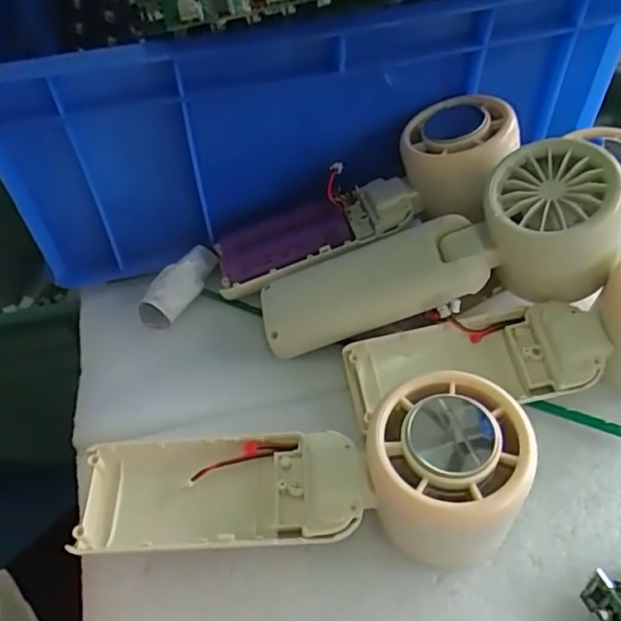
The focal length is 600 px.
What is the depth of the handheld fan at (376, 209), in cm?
30.4
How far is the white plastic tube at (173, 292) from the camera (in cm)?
31.3
